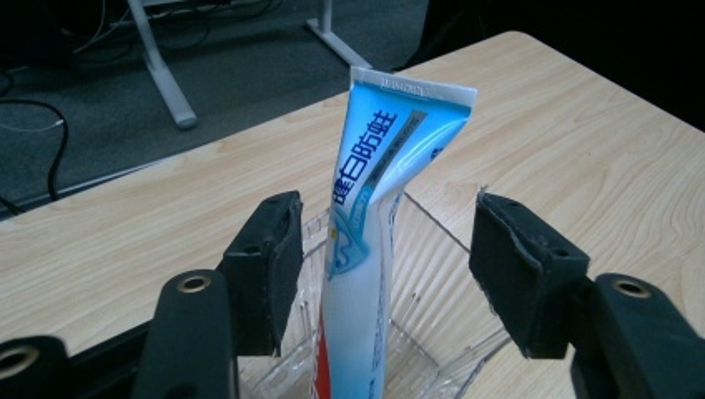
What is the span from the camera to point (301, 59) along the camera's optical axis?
154.7cm

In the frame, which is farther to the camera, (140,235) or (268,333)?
(140,235)

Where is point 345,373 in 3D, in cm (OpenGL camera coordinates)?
(-0.3, -7.1, -14.7)

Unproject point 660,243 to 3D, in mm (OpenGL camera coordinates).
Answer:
(267, -38, -310)

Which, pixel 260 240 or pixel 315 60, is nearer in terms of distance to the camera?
pixel 260 240

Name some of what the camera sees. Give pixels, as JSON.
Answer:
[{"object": "clear plastic box", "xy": [433, 331]}]

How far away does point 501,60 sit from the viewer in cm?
46.9

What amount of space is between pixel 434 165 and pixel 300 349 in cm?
20.4

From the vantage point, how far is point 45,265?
24.9 cm

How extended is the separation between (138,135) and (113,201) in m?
1.064

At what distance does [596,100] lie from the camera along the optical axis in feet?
1.429

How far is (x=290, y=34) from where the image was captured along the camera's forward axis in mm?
1661

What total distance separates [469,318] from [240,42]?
1685mm

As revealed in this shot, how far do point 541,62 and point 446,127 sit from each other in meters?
0.443

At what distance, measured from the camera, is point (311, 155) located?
0.336 m

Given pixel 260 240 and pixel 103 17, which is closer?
pixel 260 240

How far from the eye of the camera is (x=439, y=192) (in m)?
0.323

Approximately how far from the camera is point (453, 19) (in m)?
1.304
